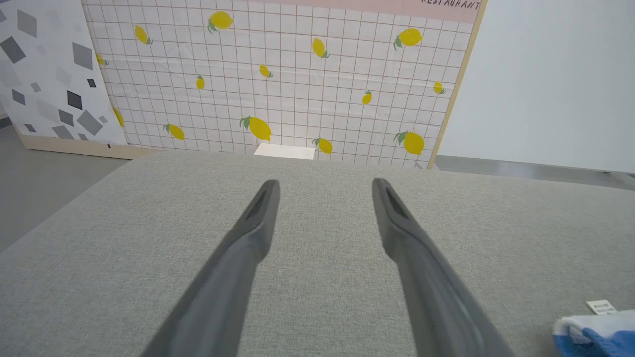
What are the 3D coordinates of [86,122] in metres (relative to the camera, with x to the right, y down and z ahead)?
(-0.923, -0.189, 0.937)

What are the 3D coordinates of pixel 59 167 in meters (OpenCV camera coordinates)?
(-1.063, -0.008, 0.955)

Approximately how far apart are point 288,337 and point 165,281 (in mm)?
121

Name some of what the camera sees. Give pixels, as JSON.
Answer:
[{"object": "garment", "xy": [595, 336]}]

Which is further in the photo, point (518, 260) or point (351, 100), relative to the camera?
point (351, 100)

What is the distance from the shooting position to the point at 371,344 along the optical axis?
178mm

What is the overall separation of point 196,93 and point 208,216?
2.380 feet

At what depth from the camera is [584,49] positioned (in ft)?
2.824

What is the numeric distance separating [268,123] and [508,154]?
108.8 cm

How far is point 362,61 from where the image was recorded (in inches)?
30.48

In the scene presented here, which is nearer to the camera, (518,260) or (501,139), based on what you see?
(518,260)

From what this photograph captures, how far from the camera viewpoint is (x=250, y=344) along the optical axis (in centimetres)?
17.5

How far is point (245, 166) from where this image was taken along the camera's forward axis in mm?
395

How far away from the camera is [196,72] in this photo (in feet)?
2.688

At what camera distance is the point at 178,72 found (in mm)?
821

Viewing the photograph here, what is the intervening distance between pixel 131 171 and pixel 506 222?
552mm

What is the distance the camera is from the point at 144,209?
0.960 ft
